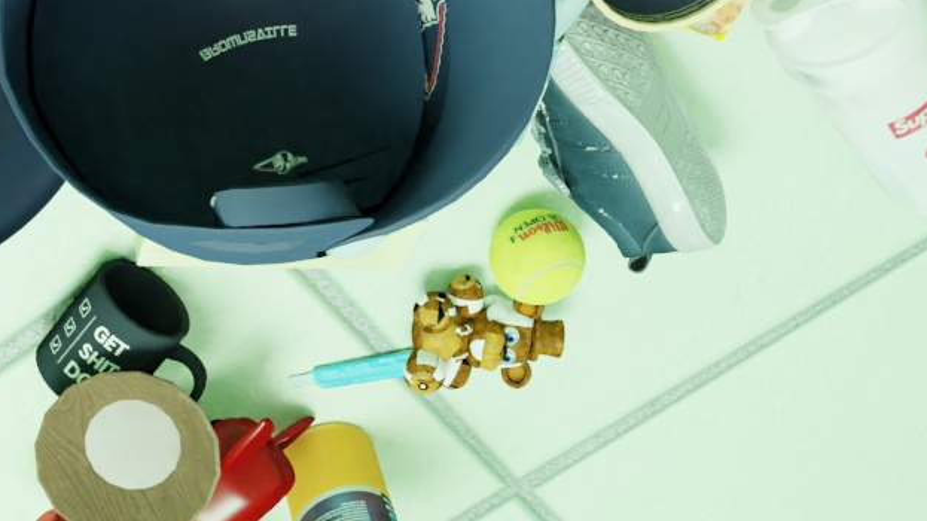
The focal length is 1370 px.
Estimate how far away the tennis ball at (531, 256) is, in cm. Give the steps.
Edge pixels: (537, 207), (537, 306)
True span ≈ 6.7 cm
Apparent span = 306 − 207 = 99 px
Distance from the camera = focal length × true span / apparent span = 1370 × 6.7 / 99 = 92.7 cm
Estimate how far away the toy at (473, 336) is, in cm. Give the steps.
Edge pixels: (411, 333), (564, 333)
True span ≈ 10.9 cm
Apparent span = 564 − 411 = 153 px
Distance from the camera = focal length × true span / apparent span = 1370 × 10.9 / 153 = 97.6 cm
